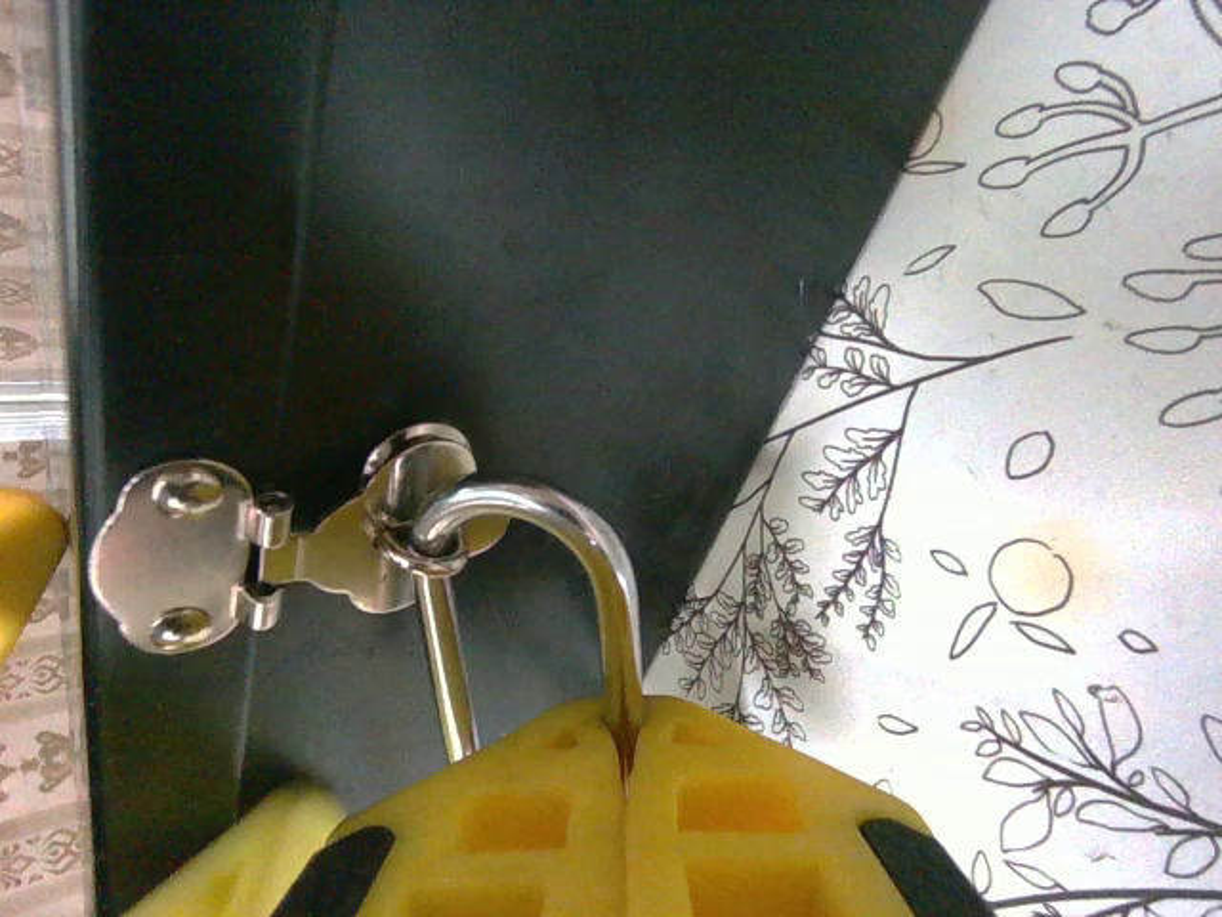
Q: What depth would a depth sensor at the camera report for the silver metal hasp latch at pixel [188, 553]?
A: 0.066 meters.
